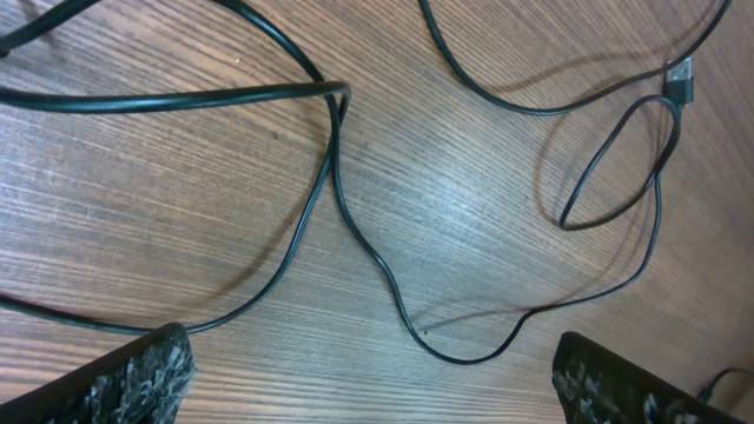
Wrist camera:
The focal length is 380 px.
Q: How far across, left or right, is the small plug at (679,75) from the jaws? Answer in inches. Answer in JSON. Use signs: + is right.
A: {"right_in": 7.7}
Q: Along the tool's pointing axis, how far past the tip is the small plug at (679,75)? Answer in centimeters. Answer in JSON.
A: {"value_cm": 18.7}
